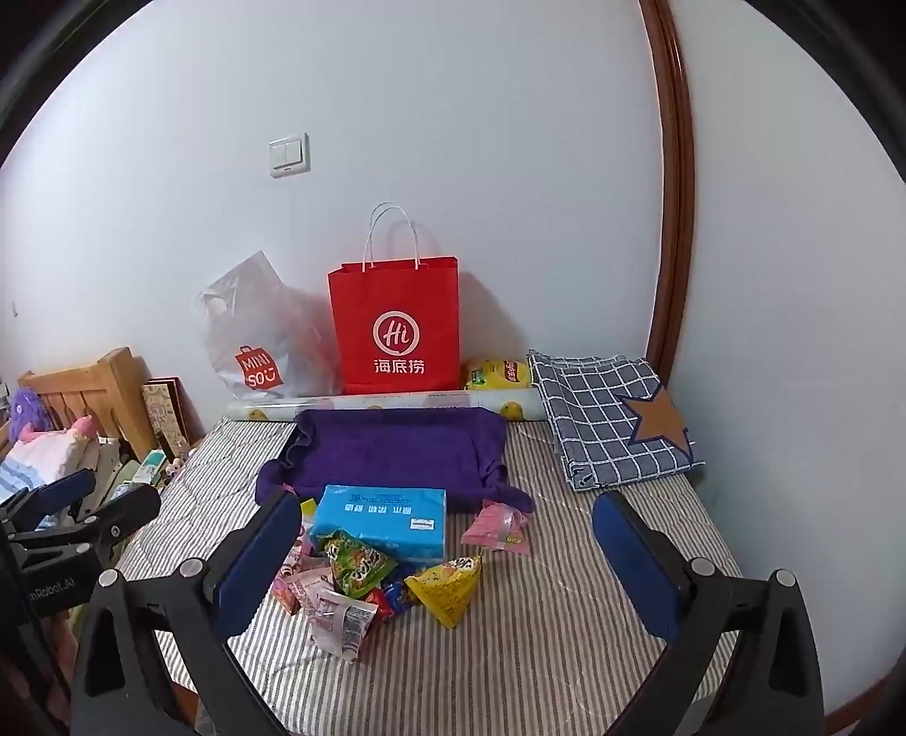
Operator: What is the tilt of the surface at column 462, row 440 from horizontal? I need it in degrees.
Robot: About 8°
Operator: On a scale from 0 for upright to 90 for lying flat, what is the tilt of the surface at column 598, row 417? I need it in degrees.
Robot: About 81°
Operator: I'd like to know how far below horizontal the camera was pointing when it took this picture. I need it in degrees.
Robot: About 25°
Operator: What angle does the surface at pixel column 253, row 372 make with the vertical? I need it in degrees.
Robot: About 3°
